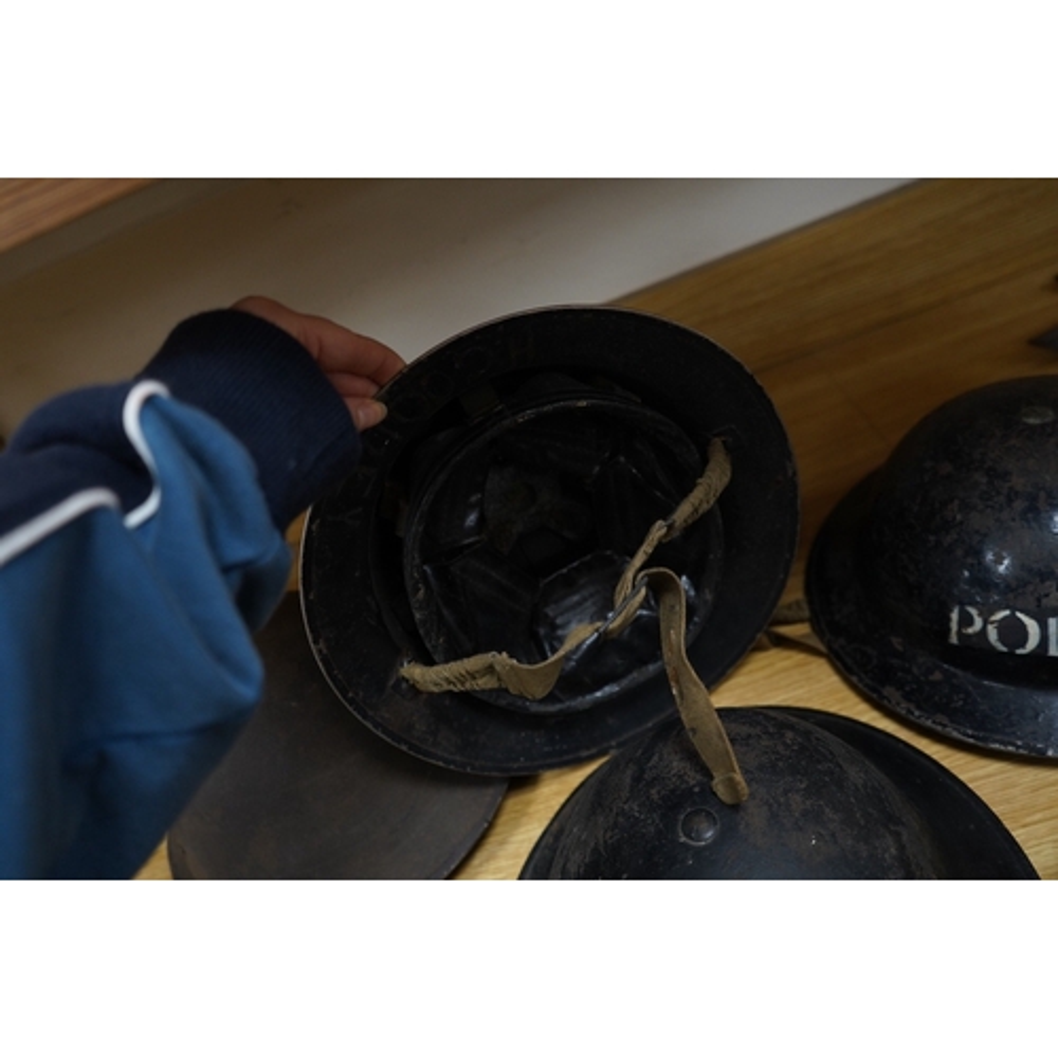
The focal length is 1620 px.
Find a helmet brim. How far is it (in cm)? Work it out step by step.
Pixel: (462, 371)
Edges: (339, 692), (754, 379)
Apparent size = sqrt((754 - 339)**2 + (692 - 379)**2) = 520 px
Actual size ~ 30.6 cm
Depth = focal length * actual size / apparent size = 1620 * 30.6 / 520 = 95.3 cm
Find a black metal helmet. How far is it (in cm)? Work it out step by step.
Pixel: (783, 809)
Edges: (555, 817), (991, 813)
Apparent size = sqrt((991 - 555)**2 + (817 - 813)**2) = 436 px
Actual size ~ 24.1 cm
Depth = focal length * actual size / apparent size = 1620 * 24.1 / 436 = 89.5 cm
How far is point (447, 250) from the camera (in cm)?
117.2
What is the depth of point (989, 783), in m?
0.972
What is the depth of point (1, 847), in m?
0.637
